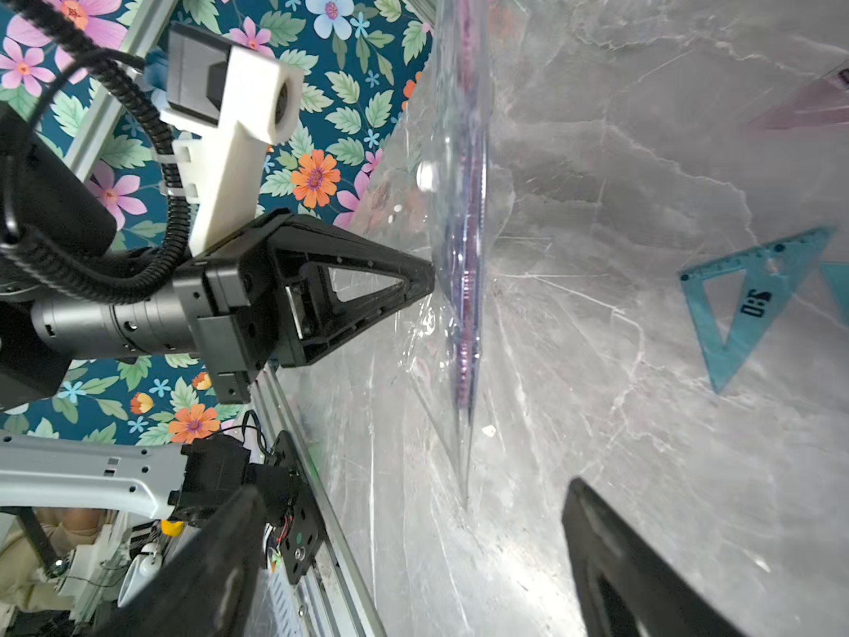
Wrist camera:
**left or right to line up w/ the teal triangular ruler near x=778, y=262?
Options: right | left**
right

**What's the along-axis gap between the gripper tips and the teal triangular ruler near x=778, y=262?
Options: 21.7 cm | 14.7 cm**
14.7 cm

